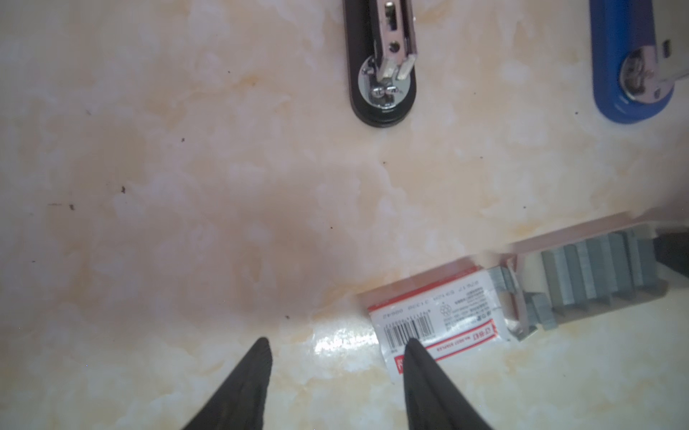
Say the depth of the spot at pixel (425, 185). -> 5.6 inches
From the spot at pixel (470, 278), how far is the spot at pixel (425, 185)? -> 2.2 inches
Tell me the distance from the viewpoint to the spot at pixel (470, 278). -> 5.3 inches
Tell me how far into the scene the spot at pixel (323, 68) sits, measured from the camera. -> 5.6 inches
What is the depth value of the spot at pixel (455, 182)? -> 5.6 inches
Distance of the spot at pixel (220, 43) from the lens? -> 5.6 inches
